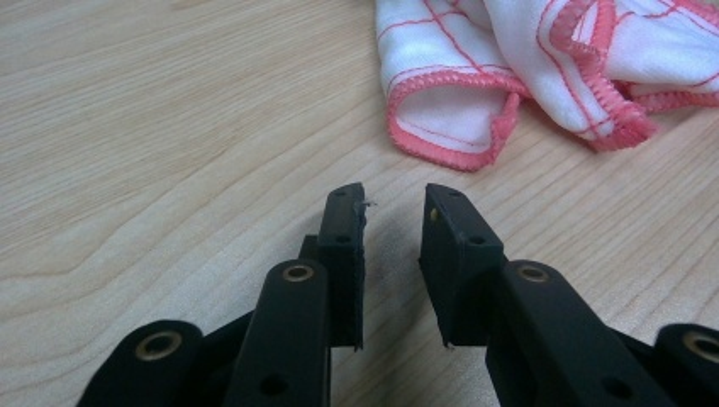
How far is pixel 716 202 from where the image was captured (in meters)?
0.118

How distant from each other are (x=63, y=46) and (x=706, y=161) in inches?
10.12

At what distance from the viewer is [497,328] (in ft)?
0.229

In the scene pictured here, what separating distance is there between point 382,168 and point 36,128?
5.16 inches

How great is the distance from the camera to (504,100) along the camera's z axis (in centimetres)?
12.8

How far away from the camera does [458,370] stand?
0.095 meters

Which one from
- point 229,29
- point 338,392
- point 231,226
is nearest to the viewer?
point 338,392

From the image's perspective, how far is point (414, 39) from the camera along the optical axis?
0.439 feet

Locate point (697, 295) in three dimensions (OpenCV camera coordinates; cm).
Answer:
(9.6, 2.6, 10.4)

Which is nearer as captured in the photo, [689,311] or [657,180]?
[689,311]

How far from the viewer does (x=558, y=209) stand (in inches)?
4.63

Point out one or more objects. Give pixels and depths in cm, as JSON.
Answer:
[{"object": "cloth", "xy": [543, 51], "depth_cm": 11.7}]

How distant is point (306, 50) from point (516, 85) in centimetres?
8.6

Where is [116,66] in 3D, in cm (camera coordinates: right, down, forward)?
(-10.2, -5.8, 15.3)

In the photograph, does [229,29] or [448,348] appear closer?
[448,348]

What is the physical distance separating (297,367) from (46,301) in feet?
0.328

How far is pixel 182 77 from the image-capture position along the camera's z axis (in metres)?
0.150

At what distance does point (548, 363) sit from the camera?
51 mm
